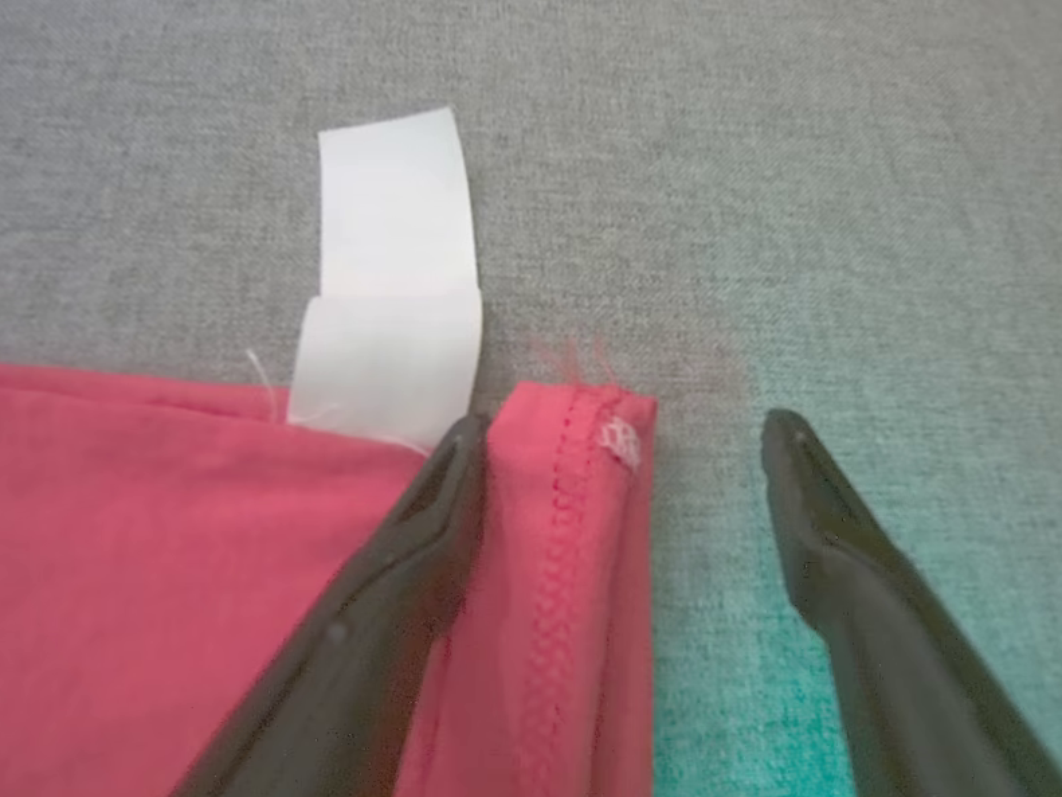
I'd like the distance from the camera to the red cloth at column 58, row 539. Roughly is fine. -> 86mm
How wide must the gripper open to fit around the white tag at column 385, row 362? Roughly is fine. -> 25mm
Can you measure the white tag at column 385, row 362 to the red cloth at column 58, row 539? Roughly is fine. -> 49mm
